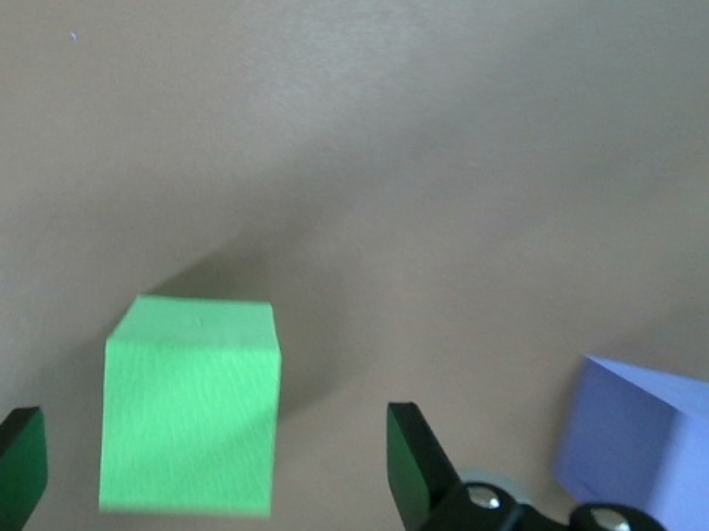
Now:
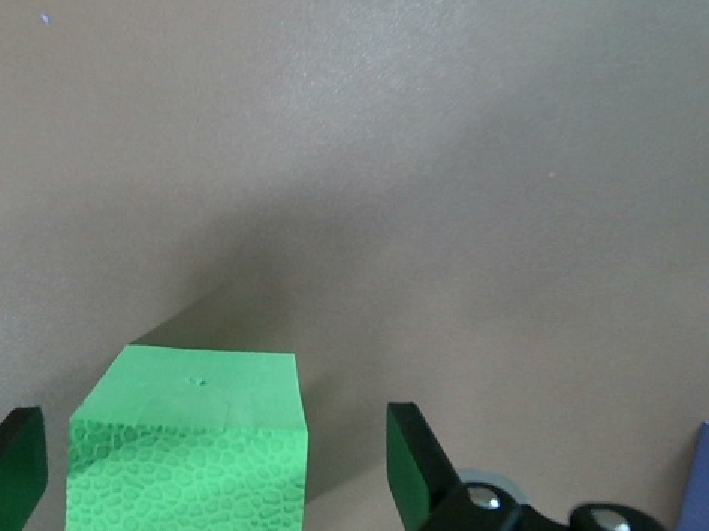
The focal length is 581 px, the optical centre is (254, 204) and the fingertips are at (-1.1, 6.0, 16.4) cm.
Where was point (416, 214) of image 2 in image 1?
[368, 194]
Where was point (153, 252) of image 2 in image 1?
[159, 224]
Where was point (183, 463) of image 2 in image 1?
[189, 379]
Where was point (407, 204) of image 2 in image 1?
[361, 186]
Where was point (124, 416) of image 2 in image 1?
[145, 343]
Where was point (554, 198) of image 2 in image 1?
[475, 182]
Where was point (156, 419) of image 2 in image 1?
[169, 345]
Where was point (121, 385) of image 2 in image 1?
[139, 323]
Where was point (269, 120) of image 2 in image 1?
[253, 119]
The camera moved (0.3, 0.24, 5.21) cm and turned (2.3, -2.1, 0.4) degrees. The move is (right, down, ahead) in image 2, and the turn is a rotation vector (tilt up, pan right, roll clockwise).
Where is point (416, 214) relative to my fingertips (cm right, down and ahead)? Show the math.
Same point in image 1: (368, 194)
Lens distortion: small
Corrected for the turn = (368, 194) rotated by (-2.3, 2.1, -0.4) degrees = (390, 216)
Disparity in x = 390 − 416 = -26 px
Pixels from centre = 390 − 254 = 136 px
Depth = (focal length × move right − pixels from centre × move ahead) ÷ disparity = (581 × 0.3 − 136 × 5.21) ÷ (-26) = (174.3 − 708.56) ÷ (-26) = -534.26 ÷ (-26) = 20.5 cm
Right of the camera = (x − centre x) × depth ÷ focal length = (416 − 254) × 20.5 ÷ 581 = 5.7 cm
Down from the camera = (y − centre y) × depth ÷ focal length = (214 − 204) × 20.5 ÷ 581 = 0.4 cm
Offset = (right, down, depth) − fingertips = (5.7, 0.4, 20.5) − (-1.1, 6.0, 16.4) = (6.8, -5.6, 4.1) cm
Between the fingers? no
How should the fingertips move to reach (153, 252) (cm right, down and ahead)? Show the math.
Same point in image 1: (159, 224)
Lens distortion: small
Corrected for the turn = (159, 224) rotated by (-2.3, 2.1, -0.4) degrees = (181, 248)
Disparity in x = 181 − 153 = 28 px
Pixels from centre = 181 − 254 = -73 px
Depth = (focal length × move right − pixels from centre × move ahead) ÷ disparity = (581 × 0.3 − (-73) × 5.21) ÷ 28 = (174.3 − (-380.33)) ÷ 28 = 554.63 ÷ 28 = 19.8 cm
Right of the camera = (x − centre x) × depth ÷ focal length = (153 − 254) × 19.8 ÷ 581 = -3.4 cm
Down from the camera = (y − centre y) × depth ÷ focal length = (252 − 204) × 19.8 ÷ 581 = 1.6 cm
Offset = (right, down, depth) − fingertips = (-3.4, 1.6, 19.8) − (-1.1, 6.0, 16.4) = (-2.3, -4.4, 3.4) cm
Between the fingers? no
